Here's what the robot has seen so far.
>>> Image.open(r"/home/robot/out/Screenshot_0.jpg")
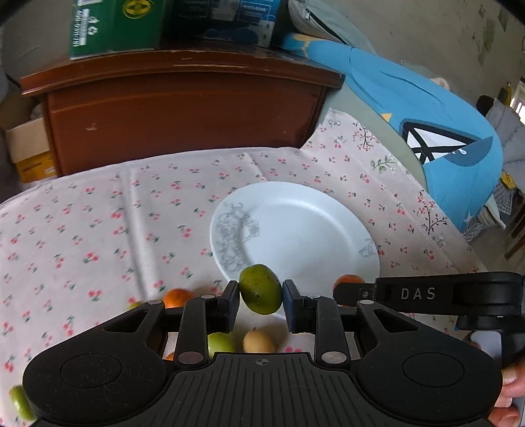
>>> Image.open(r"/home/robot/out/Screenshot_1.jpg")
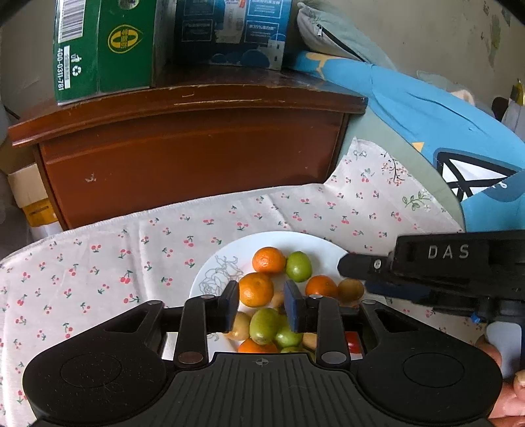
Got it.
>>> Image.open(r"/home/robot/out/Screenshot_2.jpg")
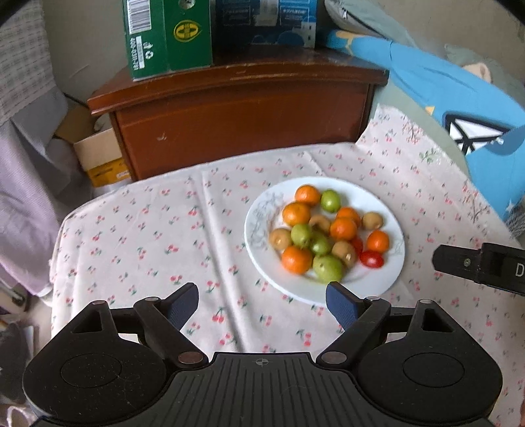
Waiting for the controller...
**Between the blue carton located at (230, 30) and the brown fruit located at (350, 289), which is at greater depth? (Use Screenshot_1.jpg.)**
the blue carton

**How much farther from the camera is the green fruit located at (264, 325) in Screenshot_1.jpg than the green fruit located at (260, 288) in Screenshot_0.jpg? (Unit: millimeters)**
39 mm

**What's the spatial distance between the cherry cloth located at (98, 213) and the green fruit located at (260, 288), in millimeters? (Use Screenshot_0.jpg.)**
236 mm

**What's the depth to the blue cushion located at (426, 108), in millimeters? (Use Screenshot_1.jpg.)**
242 mm

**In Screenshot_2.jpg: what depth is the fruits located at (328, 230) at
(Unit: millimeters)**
282 mm

